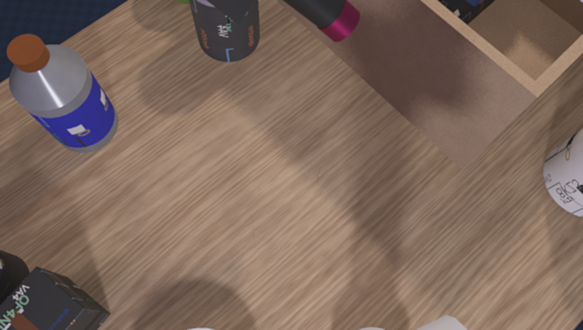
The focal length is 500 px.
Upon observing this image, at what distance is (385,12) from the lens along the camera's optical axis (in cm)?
47.5

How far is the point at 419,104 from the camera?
1.755ft

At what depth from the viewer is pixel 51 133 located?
0.507m

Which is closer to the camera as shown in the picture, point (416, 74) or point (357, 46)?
point (416, 74)

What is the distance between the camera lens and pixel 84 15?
5.177 feet

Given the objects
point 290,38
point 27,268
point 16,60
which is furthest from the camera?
point 290,38

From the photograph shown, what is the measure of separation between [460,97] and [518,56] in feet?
0.624

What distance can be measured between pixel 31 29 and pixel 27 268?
4.248 ft

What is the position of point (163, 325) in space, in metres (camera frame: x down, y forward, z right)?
(0.157, 0.489, -0.125)

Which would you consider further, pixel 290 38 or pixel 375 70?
pixel 290 38

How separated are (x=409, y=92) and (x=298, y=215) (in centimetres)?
17.8

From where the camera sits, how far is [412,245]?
525mm

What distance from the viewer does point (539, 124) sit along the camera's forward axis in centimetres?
58.0

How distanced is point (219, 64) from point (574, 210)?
0.425 metres

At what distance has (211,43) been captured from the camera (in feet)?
1.830

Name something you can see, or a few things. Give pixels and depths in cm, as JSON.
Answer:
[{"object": "bottle", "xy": [61, 93], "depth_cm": 44.8}]

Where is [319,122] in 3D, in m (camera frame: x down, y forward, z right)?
(-0.049, 0.571, 0.032)

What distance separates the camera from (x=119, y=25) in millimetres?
606
